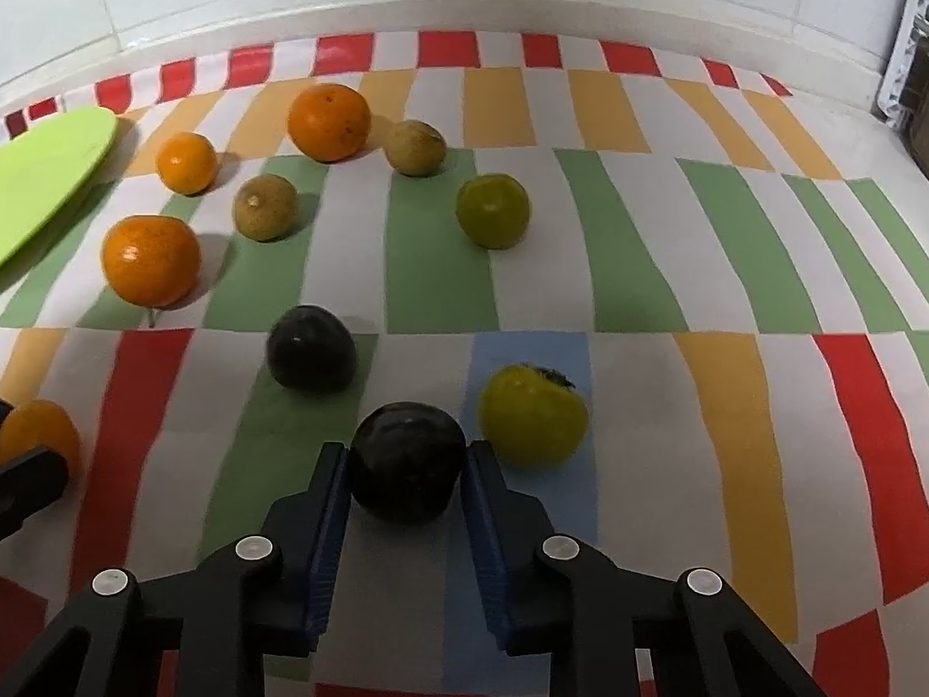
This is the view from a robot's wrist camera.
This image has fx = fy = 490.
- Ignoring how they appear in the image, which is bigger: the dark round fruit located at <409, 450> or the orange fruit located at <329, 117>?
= orange fruit
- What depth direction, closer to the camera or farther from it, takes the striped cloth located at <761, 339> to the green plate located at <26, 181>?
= farther
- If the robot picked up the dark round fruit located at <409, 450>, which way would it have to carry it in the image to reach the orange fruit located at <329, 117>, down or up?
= up
